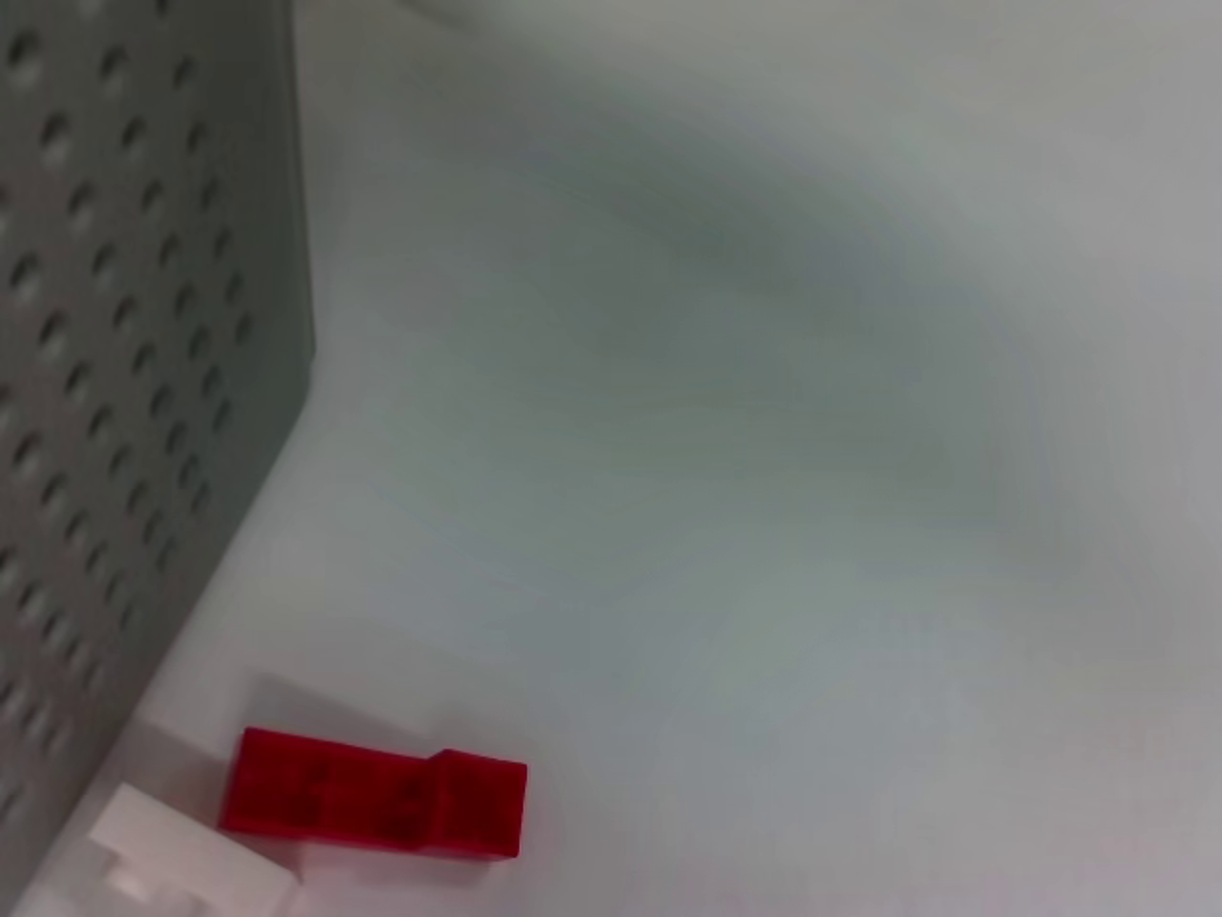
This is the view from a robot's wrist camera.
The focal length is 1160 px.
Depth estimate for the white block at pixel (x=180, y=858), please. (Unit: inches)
around 7.1 in

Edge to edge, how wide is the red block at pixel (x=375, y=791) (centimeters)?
around 1.5 cm

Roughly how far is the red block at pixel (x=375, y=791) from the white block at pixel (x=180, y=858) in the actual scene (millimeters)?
around 31 mm

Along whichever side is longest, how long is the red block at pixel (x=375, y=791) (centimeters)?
around 4.8 cm

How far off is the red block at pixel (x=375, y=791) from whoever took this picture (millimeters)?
around 194 mm

